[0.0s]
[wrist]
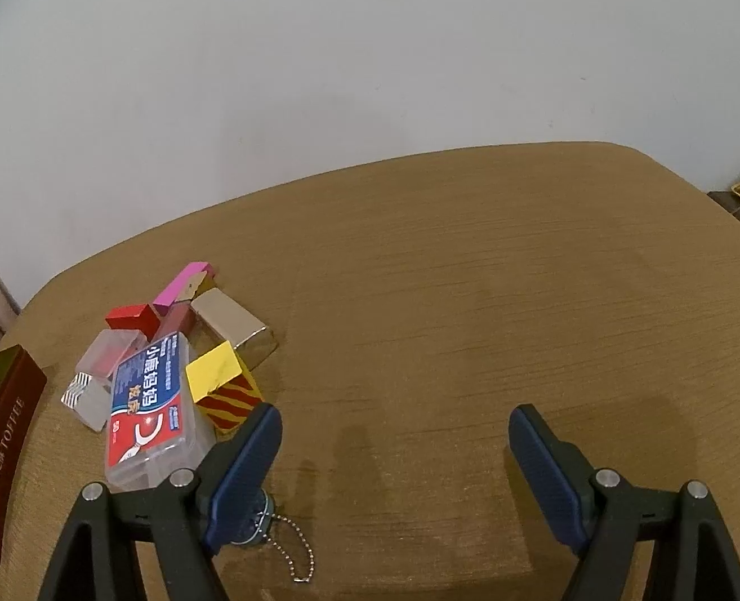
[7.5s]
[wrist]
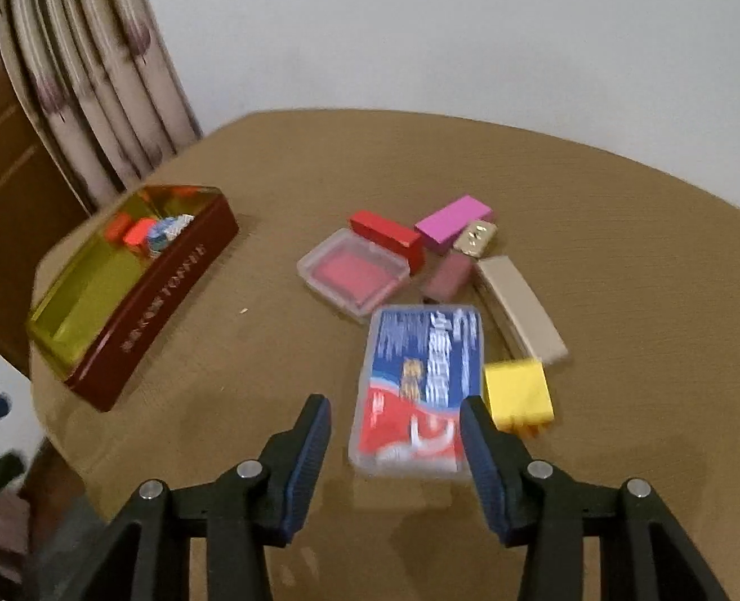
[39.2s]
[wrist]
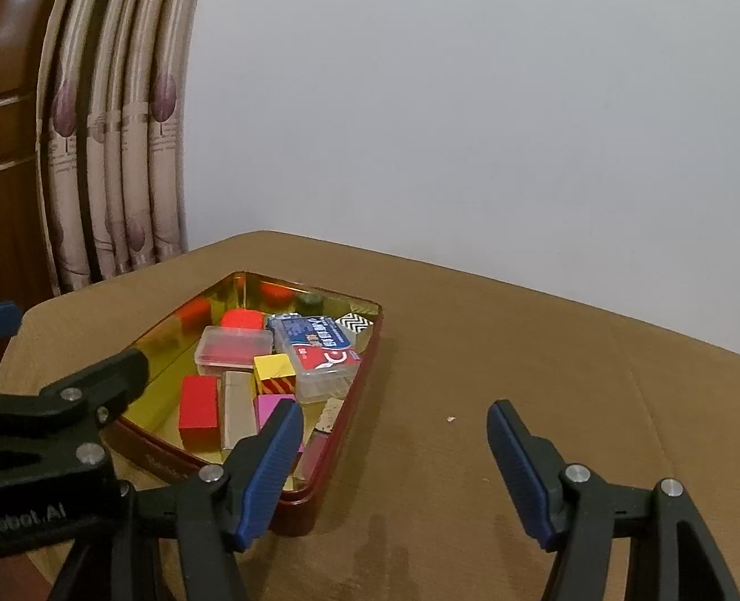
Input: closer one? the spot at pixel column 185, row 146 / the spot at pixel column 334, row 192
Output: spot at pixel column 334, row 192
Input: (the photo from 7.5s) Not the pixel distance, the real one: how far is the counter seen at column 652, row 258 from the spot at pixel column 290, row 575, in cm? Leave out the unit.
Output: 35.4
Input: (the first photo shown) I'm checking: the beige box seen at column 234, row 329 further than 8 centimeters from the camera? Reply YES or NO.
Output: YES
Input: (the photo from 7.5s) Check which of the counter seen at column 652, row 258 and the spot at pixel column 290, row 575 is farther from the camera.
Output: counter seen at column 652, row 258
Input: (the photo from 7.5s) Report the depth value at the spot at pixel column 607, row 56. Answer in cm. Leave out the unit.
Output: 26.2
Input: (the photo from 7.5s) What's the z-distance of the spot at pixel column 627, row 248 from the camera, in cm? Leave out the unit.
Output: 23.4
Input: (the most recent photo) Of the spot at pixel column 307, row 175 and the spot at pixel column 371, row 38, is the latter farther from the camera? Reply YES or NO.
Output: NO
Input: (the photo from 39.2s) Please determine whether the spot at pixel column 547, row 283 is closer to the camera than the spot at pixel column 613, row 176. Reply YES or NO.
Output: NO
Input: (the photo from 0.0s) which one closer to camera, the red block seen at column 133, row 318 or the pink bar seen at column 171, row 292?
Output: red block
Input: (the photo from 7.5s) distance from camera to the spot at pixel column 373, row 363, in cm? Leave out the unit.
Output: 18.9
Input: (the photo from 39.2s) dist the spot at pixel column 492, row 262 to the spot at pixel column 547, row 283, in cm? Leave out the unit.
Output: 12.7
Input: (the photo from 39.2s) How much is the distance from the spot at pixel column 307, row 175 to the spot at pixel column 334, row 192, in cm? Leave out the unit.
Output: 8.6
